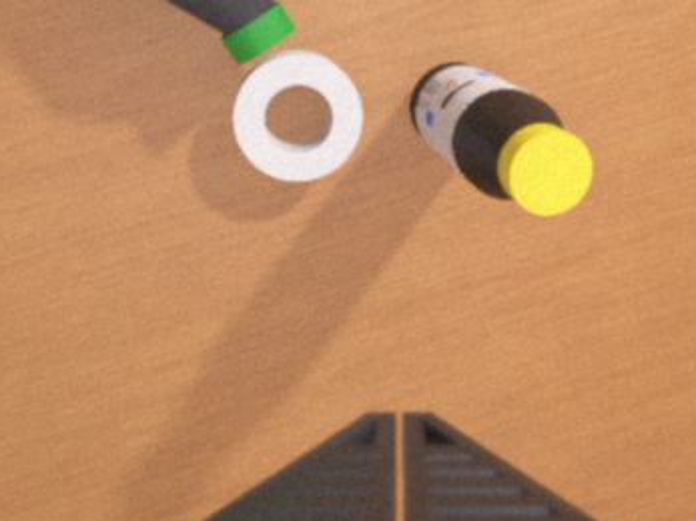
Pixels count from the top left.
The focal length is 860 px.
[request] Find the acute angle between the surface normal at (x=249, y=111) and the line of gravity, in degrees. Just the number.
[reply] 0
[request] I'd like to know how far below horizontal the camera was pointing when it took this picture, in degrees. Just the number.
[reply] 68
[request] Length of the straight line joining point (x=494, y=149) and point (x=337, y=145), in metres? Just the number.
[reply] 0.10
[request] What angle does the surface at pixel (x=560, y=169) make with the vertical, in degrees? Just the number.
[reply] 90
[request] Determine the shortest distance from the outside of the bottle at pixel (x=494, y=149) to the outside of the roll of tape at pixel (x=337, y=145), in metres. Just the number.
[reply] 0.03
